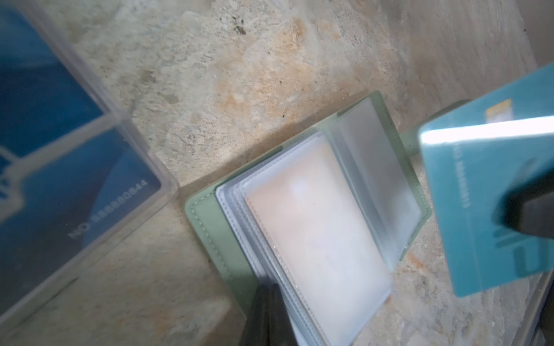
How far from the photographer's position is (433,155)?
0.08 meters

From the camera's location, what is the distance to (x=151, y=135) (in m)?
0.09

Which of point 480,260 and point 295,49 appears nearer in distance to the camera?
point 480,260

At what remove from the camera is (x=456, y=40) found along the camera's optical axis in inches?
9.26

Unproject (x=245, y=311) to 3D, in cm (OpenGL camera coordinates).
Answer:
(-1.0, -5.6, -9.0)

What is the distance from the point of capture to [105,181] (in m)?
0.07

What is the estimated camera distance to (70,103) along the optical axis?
5.2 centimetres

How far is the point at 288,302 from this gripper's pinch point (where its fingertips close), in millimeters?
15

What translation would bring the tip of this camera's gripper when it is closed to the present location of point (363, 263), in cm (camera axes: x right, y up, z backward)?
(5.3, 1.1, -1.0)

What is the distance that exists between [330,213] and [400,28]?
204mm

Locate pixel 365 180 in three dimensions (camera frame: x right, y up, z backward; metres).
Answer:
(0.059, 0.002, -0.117)

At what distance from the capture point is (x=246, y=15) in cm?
11.9

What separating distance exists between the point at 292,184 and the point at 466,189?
7.6cm

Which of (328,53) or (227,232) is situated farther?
(328,53)

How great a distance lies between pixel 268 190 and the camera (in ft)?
0.27

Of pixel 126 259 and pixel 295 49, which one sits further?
pixel 295 49

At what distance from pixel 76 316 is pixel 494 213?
17.6 cm

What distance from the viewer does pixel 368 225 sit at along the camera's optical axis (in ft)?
0.37

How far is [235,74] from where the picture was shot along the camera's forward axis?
11.1cm

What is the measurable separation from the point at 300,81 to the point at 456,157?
0.09m

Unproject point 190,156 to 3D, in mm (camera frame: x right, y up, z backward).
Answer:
(-38, 13, -95)

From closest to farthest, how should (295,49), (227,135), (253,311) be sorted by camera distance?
(253,311) < (227,135) < (295,49)

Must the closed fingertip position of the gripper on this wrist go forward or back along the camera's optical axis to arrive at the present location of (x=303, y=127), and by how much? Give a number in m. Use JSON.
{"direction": "forward", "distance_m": 0.031}

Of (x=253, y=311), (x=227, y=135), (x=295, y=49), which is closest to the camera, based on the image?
(x=253, y=311)

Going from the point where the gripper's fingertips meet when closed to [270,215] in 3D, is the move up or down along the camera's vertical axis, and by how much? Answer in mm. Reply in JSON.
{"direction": "up", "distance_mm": 38}

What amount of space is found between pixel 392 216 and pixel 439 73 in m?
0.19
